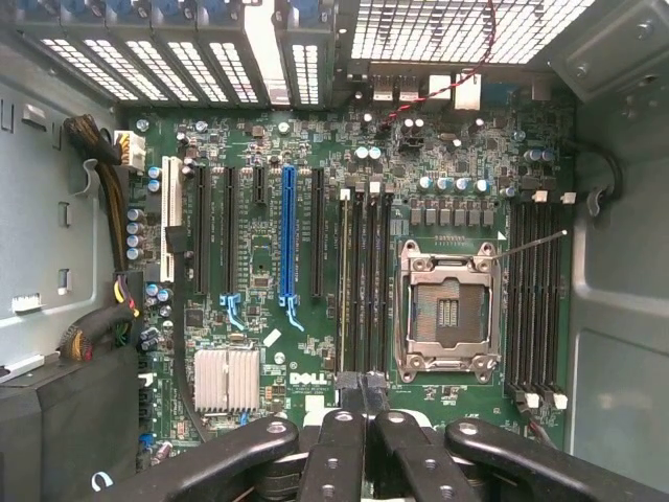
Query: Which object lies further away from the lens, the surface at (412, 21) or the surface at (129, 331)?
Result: I'd go with the surface at (129, 331).
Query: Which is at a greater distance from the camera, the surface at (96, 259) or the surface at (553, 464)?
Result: Farther: the surface at (96, 259)
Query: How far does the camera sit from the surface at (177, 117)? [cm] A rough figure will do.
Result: About 29 centimetres.
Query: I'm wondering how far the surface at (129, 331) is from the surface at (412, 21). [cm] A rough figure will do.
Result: Estimated: 25 centimetres.
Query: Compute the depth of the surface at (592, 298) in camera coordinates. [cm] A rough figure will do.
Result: 28 centimetres or so.
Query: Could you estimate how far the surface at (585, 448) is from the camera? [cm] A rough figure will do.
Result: Depth: 28 centimetres.
